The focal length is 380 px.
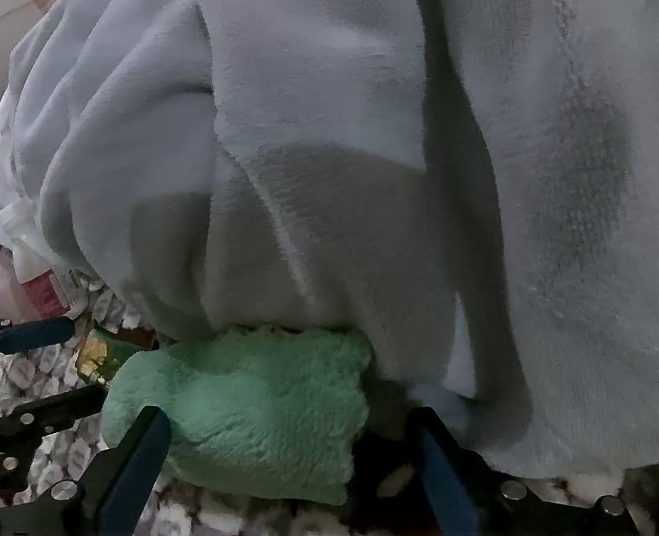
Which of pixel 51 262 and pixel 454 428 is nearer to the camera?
pixel 454 428

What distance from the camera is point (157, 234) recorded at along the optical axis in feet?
0.339

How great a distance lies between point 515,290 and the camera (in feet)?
0.215

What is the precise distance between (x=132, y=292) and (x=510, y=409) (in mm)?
134

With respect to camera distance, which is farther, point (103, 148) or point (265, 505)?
point (265, 505)

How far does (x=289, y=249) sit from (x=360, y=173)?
0.074ft

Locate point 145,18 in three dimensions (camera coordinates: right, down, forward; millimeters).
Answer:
(-50, -76, 84)

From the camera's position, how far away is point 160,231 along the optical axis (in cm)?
10.2

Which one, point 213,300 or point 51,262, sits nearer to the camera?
point 213,300

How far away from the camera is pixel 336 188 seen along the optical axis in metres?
0.072

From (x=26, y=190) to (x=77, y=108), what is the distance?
2.60 inches

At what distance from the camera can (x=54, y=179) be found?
0.329ft

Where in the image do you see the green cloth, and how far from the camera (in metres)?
[255, 413], 0.094 metres

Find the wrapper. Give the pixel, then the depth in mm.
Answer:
[102,358], 197 mm

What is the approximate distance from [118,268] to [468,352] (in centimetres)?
11.7

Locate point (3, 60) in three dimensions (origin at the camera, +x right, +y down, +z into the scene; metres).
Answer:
(-1.377, -1.010, 1.015)

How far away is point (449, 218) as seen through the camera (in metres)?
0.075

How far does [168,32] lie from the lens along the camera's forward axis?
80 mm

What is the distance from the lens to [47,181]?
0.339ft
